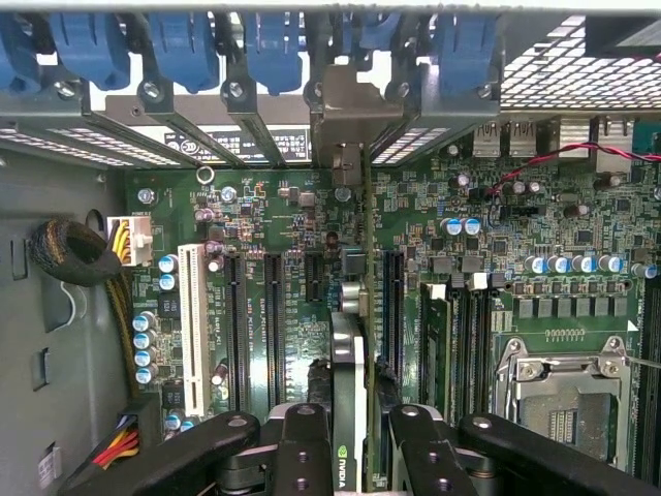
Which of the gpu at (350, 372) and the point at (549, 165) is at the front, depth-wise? gpu at (350, 372)
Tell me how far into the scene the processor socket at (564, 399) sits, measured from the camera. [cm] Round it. 22
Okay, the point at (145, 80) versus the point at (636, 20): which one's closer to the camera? point at (636, 20)
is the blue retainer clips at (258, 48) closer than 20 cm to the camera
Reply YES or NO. YES.
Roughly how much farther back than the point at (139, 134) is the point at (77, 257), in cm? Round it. 2
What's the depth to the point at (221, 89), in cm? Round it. 10
